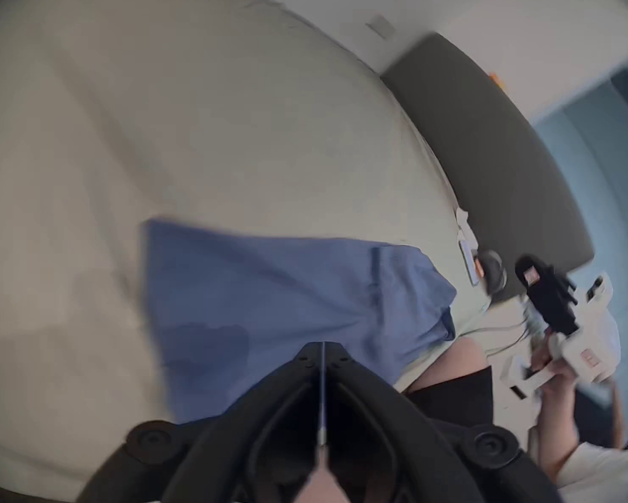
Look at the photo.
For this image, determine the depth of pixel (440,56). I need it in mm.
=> 926
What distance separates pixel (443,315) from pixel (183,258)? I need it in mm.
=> 373
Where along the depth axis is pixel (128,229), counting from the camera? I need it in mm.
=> 157
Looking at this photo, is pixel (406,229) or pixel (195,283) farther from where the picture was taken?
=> pixel (406,229)
